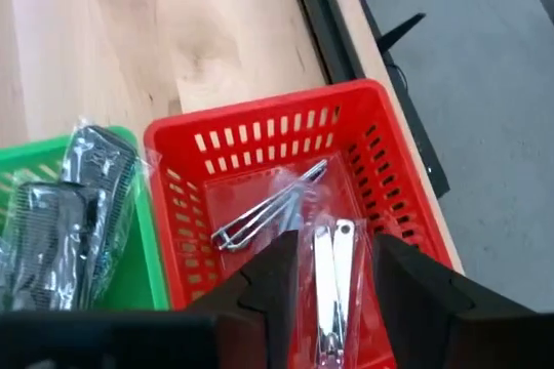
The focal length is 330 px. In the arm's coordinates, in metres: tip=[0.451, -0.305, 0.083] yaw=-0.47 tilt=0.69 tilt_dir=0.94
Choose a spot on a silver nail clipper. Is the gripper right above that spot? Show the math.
Silver nail clipper: at (331, 237)
Going straight down, the gripper lands at: (304, 264)
Offset right in the image ~ 0.015 m
Offset up in the image ~ 0.014 m
Image right, in the arm's axes = (cos(yaw), sin(yaw)) = (cos(-0.47), sin(-0.47)) = (0.892, -0.453)
Image up, in the arm's axes = (-sin(yaw), cos(yaw)) = (0.453, 0.892)
Move = offset right * image right + offset up * image up = 0.015 * (0.892, -0.453) + 0.014 * (0.453, 0.892) = (0.020, 0.006) m
Target = tip + move = (0.451, -0.305) + (0.020, 0.006) = (0.471, -0.299) m
Distance to move = sqrt(0.020**2 + 0.006**2) = 0.021 m
Lined up (within 0.02 m)? 0.021 >= 0.02, so no
